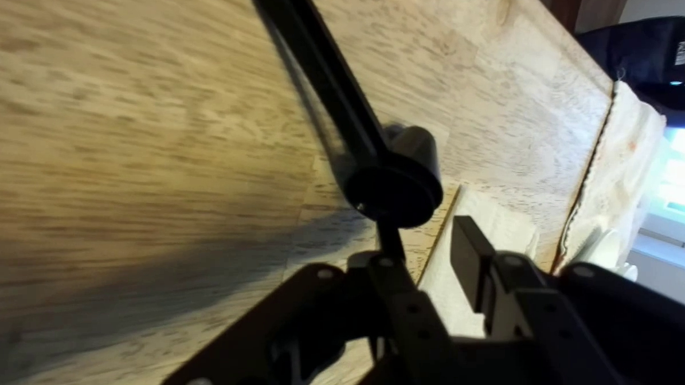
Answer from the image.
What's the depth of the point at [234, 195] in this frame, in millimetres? 131 mm.
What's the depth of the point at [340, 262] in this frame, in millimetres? 177 mm.
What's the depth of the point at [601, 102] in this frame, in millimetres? 342 mm.
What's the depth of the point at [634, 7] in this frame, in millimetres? 1654 mm.
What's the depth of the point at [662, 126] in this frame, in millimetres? 516 mm.
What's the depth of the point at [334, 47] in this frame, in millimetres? 128 mm.
